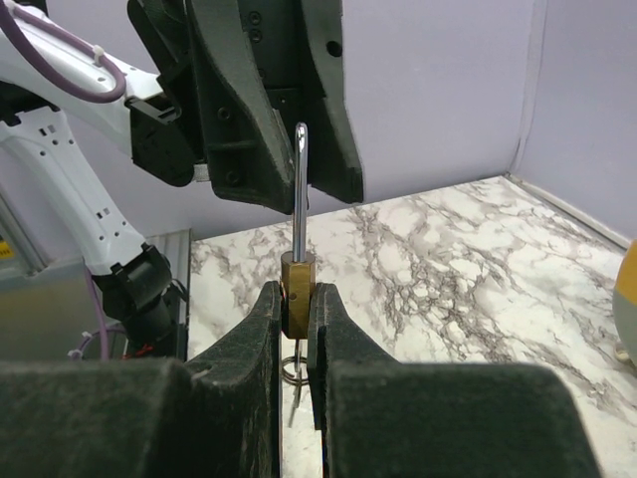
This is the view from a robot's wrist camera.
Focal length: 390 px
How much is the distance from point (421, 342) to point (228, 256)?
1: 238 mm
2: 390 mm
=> 2: 390 mm
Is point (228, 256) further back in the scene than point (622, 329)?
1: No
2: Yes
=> 2: Yes
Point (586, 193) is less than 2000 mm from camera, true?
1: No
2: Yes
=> 2: Yes
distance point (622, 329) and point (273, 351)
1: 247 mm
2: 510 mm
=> 2: 510 mm
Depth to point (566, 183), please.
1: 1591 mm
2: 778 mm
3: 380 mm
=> 2: 778 mm
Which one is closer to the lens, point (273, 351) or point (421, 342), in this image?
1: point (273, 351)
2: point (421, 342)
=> 1: point (273, 351)
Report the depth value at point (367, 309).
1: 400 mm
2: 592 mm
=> 2: 592 mm
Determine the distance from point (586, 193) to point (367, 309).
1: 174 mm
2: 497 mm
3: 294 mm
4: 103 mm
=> 2: 497 mm
